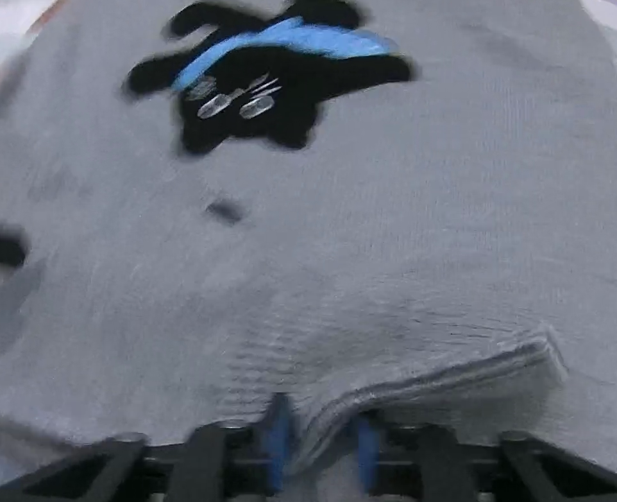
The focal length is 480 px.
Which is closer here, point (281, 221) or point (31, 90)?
point (281, 221)

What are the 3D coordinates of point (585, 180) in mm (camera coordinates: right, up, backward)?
(169, 47, -258)

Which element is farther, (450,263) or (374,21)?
(374,21)

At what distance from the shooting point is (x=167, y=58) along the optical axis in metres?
0.34

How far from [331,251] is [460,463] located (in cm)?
17.0

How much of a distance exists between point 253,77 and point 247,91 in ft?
0.04

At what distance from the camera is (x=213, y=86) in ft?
1.03

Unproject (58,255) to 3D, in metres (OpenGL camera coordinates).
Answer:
(-0.139, 0.000, -0.241)

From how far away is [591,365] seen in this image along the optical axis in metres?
0.19

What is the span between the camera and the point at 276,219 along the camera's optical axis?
257mm

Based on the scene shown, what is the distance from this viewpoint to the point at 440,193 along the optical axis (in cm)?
26.0

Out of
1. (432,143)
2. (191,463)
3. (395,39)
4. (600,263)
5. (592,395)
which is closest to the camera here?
(191,463)

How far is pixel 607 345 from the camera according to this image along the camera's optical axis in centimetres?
19.9

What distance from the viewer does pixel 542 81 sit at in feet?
1.00

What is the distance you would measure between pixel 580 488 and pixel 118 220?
25.3 cm

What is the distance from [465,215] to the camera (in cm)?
25.0

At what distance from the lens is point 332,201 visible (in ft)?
0.86

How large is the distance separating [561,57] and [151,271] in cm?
33.2

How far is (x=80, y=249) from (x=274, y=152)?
12.6 centimetres

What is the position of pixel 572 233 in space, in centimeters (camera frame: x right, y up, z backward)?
(14.6, 1.2, -23.8)

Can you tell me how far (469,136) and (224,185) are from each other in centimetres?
15.2

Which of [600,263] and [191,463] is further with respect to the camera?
[600,263]

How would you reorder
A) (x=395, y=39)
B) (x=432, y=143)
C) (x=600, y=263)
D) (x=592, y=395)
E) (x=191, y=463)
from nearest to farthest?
1. (x=191, y=463)
2. (x=592, y=395)
3. (x=600, y=263)
4. (x=432, y=143)
5. (x=395, y=39)
